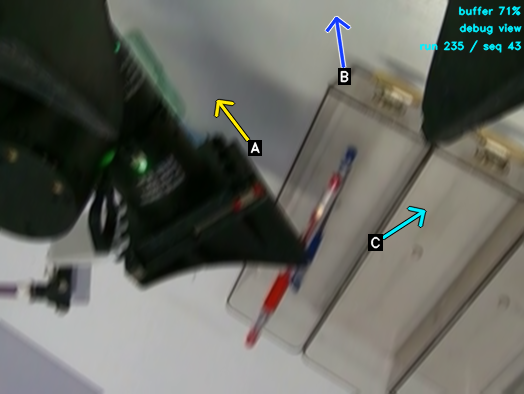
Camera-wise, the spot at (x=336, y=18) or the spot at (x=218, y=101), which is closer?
spot at (x=336, y=18)
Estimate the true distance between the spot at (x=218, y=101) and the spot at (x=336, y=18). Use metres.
0.124
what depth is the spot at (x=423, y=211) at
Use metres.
0.442
